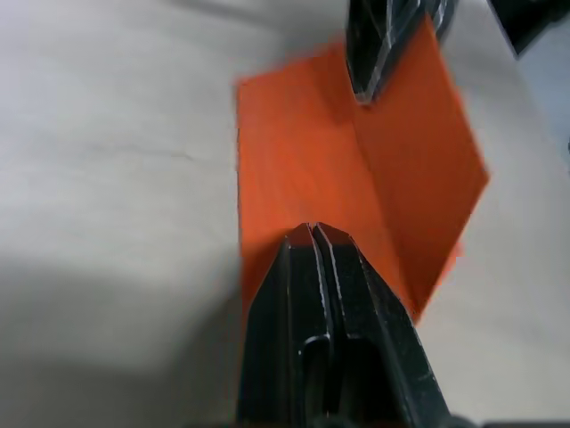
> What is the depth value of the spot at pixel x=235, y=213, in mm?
108 mm.
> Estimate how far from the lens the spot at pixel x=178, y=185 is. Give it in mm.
107 mm.
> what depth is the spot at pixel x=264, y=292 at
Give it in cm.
7.3 cm.
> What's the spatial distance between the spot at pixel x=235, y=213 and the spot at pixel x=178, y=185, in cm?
1.9 cm.
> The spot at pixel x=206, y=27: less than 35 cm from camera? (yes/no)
Yes.
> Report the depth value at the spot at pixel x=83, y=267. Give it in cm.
8.9 cm.
